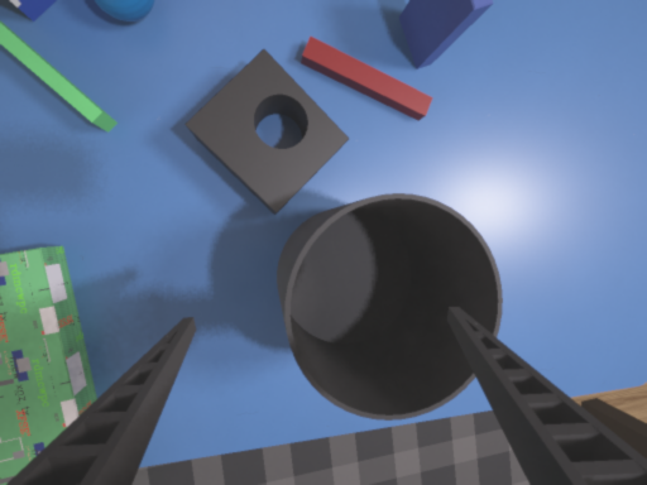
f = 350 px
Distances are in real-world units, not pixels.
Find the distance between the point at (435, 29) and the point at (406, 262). ~16.9 centimeters
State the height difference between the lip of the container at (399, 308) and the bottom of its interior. ~10.6 centimeters
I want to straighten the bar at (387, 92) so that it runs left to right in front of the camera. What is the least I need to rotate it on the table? ~22 degrees
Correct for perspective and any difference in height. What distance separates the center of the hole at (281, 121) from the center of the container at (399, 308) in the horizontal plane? ~12.0 centimeters
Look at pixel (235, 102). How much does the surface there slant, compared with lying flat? ~0 degrees
